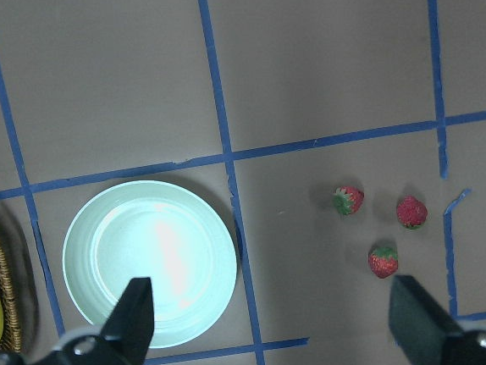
In this image, is the strawberry at (383,258) less than 150 mm from the tips of the fingers? (Y/N)

N

The plate at (151,229): nearer than 200 mm to the end effector's fingertips? (Y/N)

N

